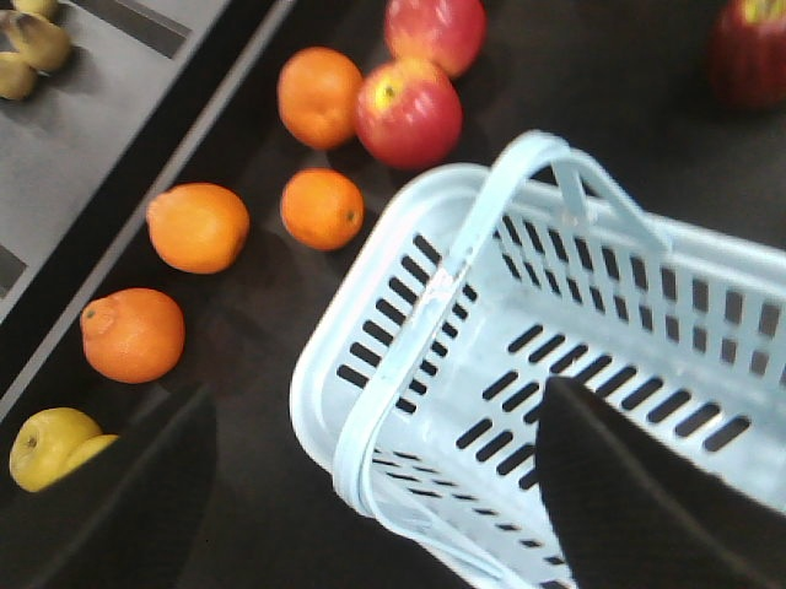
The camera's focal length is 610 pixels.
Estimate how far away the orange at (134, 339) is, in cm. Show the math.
True size: about 8.9 cm
Opposite edges: (127, 290), (140, 382)
Apparent size = sqrt((140 - 127)^2 + (382 - 290)^2) = 93 px
Distance = focal length * true size / apparent size = 610 * 8.9 / 93 = 58.4 cm
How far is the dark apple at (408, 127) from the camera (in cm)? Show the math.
True size: about 9.1 cm
Opposite edges: (408, 59), (408, 168)
Apparent size = 168 - 59 = 109 px
Distance = focal length * true size / apparent size = 610 * 9.1 / 109 = 50.9 cm
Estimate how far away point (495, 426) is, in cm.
44.5
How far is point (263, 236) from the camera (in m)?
0.634
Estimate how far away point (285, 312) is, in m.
0.580
